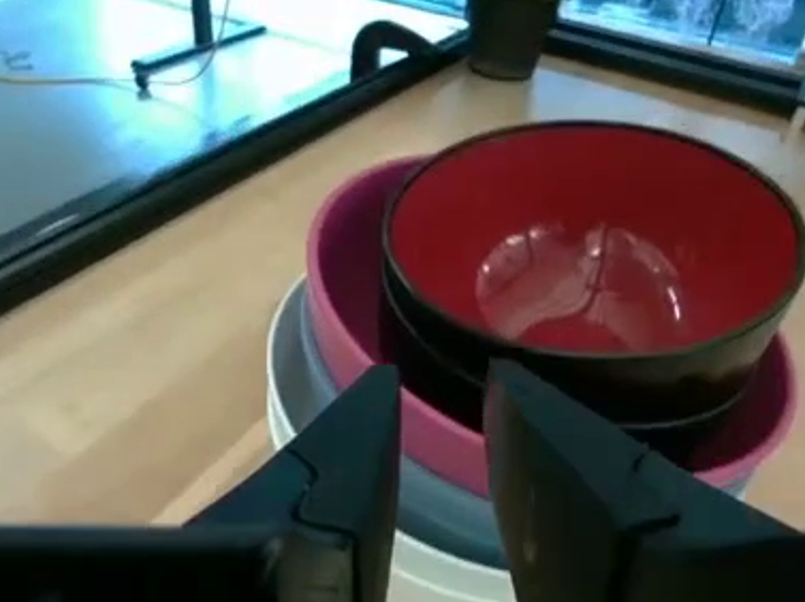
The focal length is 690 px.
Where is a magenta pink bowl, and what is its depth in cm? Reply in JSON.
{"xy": [443, 445], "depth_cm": 16.5}
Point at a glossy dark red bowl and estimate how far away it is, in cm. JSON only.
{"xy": [594, 246], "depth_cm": 24.3}
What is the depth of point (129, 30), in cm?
304.8
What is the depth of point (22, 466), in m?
0.269
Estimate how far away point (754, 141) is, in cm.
57.3
